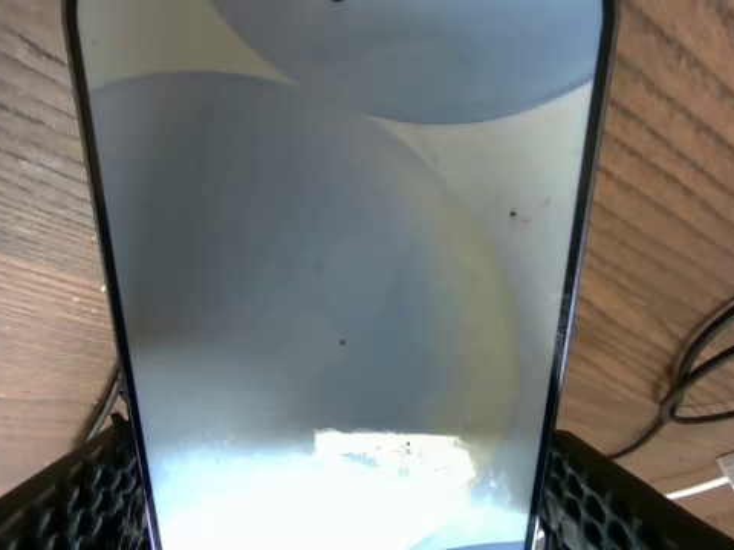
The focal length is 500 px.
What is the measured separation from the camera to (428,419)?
0.086 metres

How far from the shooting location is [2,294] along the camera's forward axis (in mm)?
135

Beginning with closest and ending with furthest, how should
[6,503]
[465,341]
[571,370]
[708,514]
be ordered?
[6,503], [465,341], [571,370], [708,514]

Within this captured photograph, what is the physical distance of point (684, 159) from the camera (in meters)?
0.131

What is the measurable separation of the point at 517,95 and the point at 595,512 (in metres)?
0.062

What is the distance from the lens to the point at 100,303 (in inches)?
5.70

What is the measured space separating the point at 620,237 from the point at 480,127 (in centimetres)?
10.4

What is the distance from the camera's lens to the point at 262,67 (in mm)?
68

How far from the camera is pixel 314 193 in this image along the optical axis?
73 millimetres

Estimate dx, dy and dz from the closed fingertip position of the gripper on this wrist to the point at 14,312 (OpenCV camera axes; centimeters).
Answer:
(-10.0, -2.3, 4.7)

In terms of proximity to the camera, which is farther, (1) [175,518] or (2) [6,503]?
(1) [175,518]

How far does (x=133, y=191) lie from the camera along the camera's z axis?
7.2 cm

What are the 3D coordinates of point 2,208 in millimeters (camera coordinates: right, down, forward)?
(-85, -16, 112)

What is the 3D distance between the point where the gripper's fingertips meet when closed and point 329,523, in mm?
13

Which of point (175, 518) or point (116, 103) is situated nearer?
point (116, 103)

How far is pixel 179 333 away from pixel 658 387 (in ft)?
0.884

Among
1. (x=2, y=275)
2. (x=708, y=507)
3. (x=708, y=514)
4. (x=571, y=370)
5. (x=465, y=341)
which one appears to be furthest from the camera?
(x=708, y=514)

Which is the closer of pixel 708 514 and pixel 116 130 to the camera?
pixel 116 130

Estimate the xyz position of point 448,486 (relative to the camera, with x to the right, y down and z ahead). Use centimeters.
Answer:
(1.5, 3.9, 9.1)

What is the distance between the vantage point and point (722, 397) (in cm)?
29.5

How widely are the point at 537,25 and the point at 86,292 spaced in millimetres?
133

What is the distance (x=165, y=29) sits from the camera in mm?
66

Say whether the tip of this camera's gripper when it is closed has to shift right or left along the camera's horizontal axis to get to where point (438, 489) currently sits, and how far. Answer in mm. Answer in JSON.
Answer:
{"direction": "right", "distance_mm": 17}

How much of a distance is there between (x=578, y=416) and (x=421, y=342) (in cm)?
24.5

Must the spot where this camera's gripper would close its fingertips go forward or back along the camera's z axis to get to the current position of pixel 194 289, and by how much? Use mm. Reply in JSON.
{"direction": "back", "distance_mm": 18}

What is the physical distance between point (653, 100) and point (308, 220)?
0.090 meters

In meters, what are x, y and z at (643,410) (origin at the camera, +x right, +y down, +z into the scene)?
(0.162, 0.080, 0.296)
